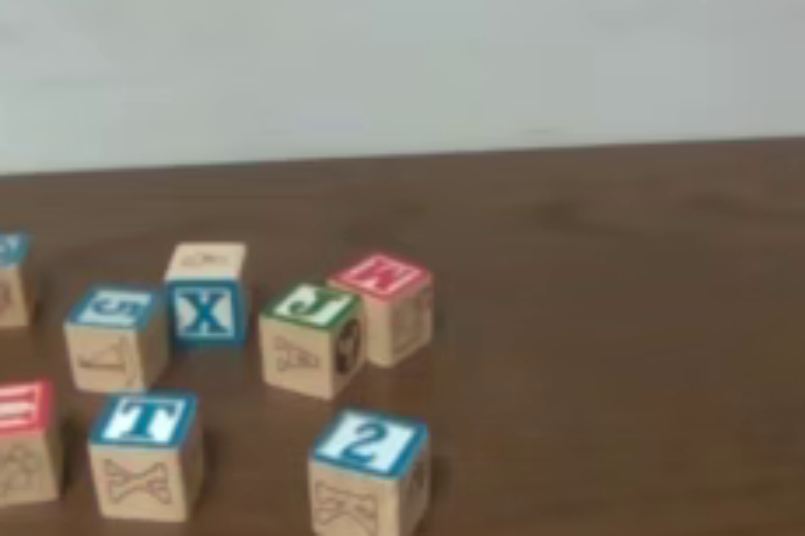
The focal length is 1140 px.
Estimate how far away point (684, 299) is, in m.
0.469
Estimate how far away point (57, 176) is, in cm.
62.8
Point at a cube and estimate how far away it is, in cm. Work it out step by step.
Position in the image: (145, 443)
Opposite edges: (147, 394), (147, 520)
Size in pixels = 520 - 394 = 126 px
Physical size: about 4.1 cm
Distance = focal length * physical size / size in pixels = 1140 * 4.1 / 126 = 37.1 cm
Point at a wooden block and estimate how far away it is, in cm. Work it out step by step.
Position in the image: (365, 467)
Opposite edges: (309, 481), (428, 481)
Size in pixels = 428 - 309 = 119 px
Physical size: about 3.6 cm
Distance = focal length * physical size / size in pixels = 1140 * 3.6 / 119 = 34.5 cm
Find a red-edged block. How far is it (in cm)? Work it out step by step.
Position in the image: (393, 289)
Opposite edges: (369, 255), (416, 349)
Size in pixels = sqrt((416 - 369)^2 + (349 - 255)^2) = 105 px
Physical size: about 4.1 cm
Distance = focal length * physical size / size in pixels = 1140 * 4.1 / 105 = 44.5 cm
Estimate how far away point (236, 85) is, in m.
0.606
